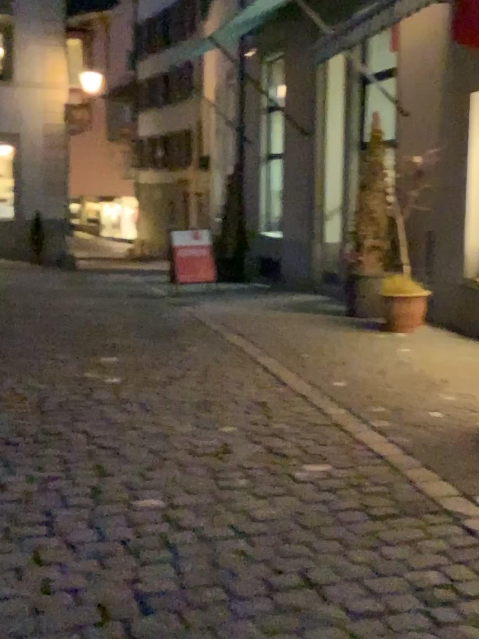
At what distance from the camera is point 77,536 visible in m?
3.37

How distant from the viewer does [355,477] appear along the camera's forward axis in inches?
160

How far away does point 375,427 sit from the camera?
4854 mm

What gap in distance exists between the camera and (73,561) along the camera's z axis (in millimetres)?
3150

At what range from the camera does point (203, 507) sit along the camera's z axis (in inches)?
146

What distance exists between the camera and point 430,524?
3.50 meters

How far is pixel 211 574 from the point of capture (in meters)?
3.06
